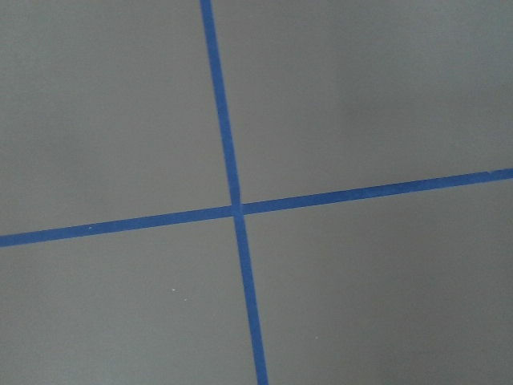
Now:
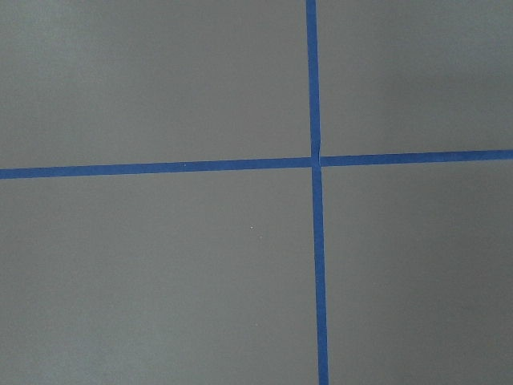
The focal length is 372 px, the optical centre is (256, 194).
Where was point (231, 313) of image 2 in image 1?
out of view
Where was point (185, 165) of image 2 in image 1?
[91, 228]
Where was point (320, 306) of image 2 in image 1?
[258, 368]
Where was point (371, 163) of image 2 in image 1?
[298, 205]
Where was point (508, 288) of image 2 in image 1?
[458, 324]
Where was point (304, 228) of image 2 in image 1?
[233, 285]
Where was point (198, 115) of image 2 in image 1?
[100, 171]
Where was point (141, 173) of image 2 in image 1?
[41, 242]
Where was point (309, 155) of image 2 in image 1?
[228, 203]
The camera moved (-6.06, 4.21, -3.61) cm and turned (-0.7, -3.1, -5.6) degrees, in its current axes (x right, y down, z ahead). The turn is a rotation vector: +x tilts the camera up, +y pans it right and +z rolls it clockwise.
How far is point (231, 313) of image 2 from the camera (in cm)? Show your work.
Same point in image 1: out of view, so can't triangulate
Depth ≈ 38.5 cm
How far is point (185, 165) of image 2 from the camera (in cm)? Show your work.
Same point in image 1: (91, 228)
Lens distortion: small
Corrected for the turn = (91, 228) rotated by (0.7, 3.1, 5.6) degrees = (112, 208)
Disparity in x = 112 - 185 = -73 px
Pixels from centre = 112 - 256 = -144 px
Depth = (focal length * move right - pixels from centre * move ahead) / disparity = (372 * (-6.06) - (-144) * (-3.61)) / (-73) = (-2254.32 - 519.84) / (-73) = -2774.16 / (-73) = 38.0 cm
